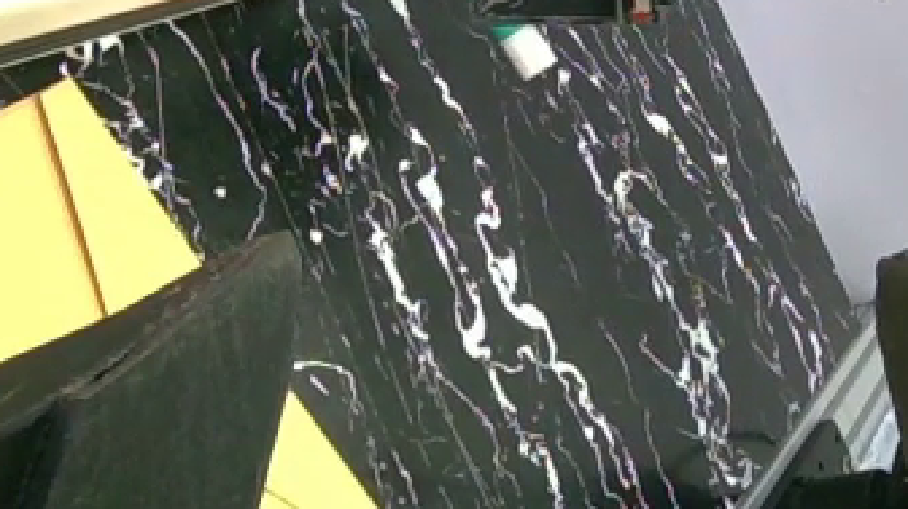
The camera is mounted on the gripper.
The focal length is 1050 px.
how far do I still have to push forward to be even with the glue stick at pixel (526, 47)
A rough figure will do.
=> To be level with the glue stick at pixel (526, 47), the gripper must still advance 31 cm.
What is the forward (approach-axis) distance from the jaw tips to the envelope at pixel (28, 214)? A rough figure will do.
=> Counting only the direction the gripper points, the envelope at pixel (28, 214) is ahead of the jaw tips by 13 cm.
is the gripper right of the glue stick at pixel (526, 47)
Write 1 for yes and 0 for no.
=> 1
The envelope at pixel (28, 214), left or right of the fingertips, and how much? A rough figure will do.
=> Centering the tool tip on the envelope at pixel (28, 214) calls for a sideways translation of 20 cm left.
